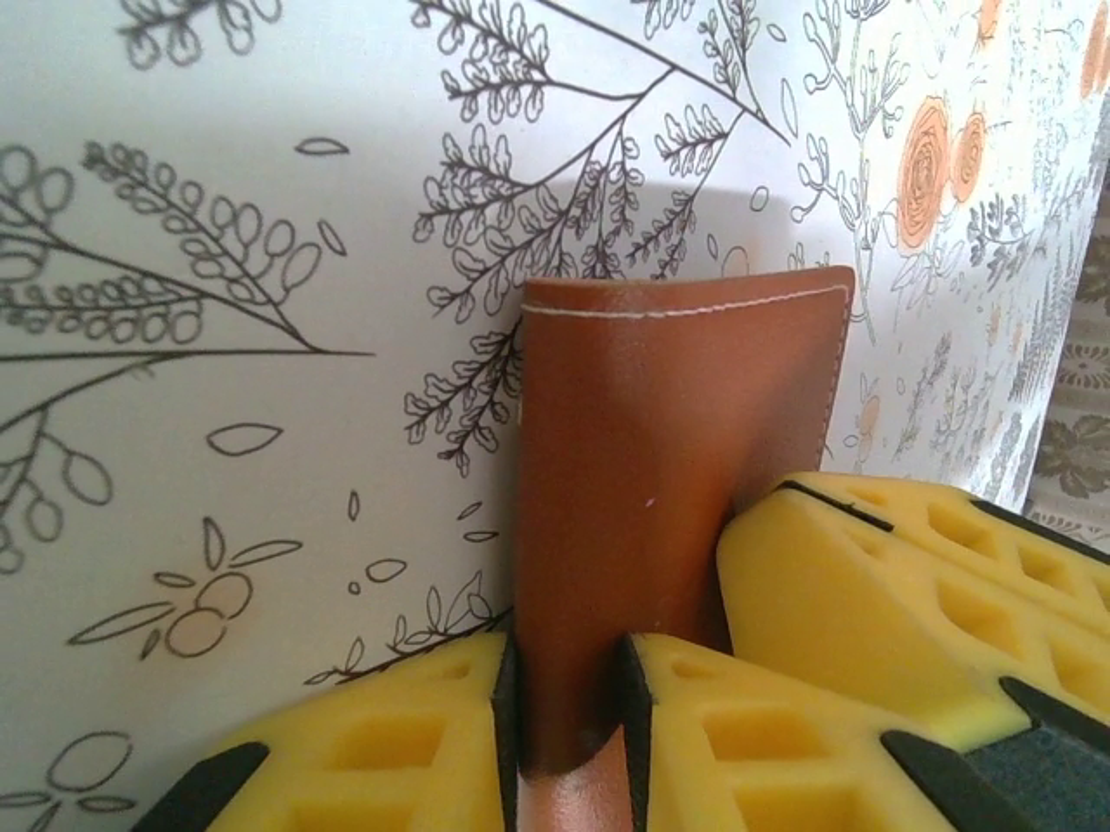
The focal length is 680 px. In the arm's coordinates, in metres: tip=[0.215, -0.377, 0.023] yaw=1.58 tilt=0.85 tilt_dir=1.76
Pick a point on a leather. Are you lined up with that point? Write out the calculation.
Leather: at (677, 397)
Where the gripper would land if lowered straight down: (573, 664)
Error right in the image ≈ 0.009 m
Error up in the image ≈ 0.039 m
Image right, in the arm's axes = (cos(yaw), sin(yaw)) = (cos(1.58), sin(1.58)) = (-0.009, 1.000)
Image up, in the arm's axes = (-sin(yaw), cos(yaw)) = (-1.000, -0.009)
Move = error right × image right + error up × image up = 0.009 × (-0.009, 1.000) + 0.039 × (-1.000, -0.009) = (-0.039, 0.009) m
Target = tip + move = (0.215, -0.377) + (-0.039, 0.009) = (0.176, -0.368) m
Distance to move = √((-0.039)² + 0.009²) = 0.040 m
Lined up (within 0.02 m)? 0.040 ≥ 0.02, so no
